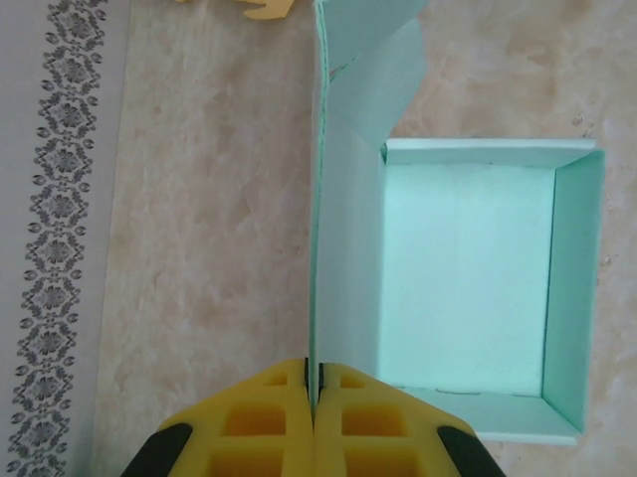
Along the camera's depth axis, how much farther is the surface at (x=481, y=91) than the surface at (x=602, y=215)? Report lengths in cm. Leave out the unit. 5
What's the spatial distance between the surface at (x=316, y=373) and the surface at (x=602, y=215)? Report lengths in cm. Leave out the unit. 27
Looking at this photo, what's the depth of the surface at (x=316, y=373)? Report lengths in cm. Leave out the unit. 8
